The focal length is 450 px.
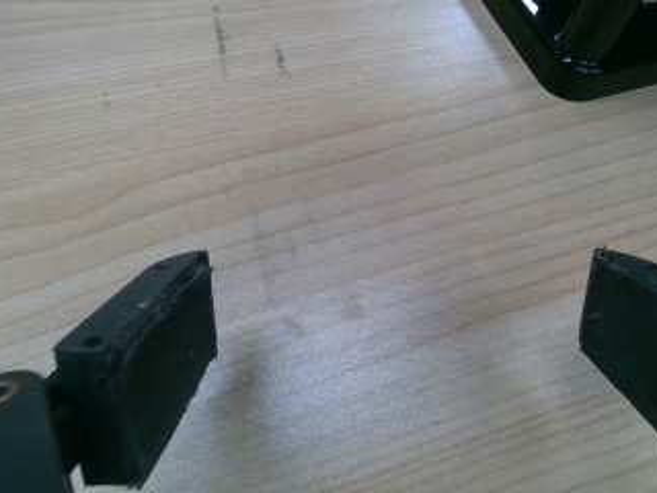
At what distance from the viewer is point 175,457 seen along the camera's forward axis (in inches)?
4.22

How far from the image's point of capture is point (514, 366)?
114 mm

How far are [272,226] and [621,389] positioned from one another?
0.096m

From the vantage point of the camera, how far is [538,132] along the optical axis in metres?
0.149

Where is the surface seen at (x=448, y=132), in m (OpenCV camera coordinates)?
(0.041, -0.039, 0.150)

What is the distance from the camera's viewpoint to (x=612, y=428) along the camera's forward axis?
10.6cm

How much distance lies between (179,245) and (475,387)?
0.092 meters

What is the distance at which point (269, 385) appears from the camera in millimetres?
114

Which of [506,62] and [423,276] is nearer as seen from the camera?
[423,276]

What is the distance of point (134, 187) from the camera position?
0.143 metres

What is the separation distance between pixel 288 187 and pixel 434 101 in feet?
0.204

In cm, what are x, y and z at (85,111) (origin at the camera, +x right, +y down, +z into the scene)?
(-8.5, -4.7, 15.9)

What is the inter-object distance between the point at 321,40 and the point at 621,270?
13.9 centimetres

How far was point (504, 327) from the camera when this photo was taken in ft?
0.390

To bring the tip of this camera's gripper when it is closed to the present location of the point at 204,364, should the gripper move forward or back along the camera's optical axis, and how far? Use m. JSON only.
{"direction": "back", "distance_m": 0.026}

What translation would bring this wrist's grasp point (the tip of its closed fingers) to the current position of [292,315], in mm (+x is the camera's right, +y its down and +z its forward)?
(-25, 11, 10)

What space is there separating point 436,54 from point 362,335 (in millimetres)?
113

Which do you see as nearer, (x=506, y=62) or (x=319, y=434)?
(x=319, y=434)

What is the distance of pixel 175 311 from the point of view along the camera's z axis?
0.247 feet

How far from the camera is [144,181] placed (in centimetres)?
14.4

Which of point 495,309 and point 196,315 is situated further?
point 495,309

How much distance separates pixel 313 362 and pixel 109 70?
133mm

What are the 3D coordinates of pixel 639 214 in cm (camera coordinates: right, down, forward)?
(9.7, -1.0, 13.4)

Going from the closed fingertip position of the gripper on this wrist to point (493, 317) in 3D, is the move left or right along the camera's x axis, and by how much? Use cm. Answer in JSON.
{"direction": "right", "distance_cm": 3.0}

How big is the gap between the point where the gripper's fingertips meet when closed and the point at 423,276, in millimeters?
18

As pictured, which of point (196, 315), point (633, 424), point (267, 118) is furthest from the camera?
point (267, 118)

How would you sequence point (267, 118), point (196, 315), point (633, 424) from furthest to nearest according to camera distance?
point (267, 118), point (633, 424), point (196, 315)
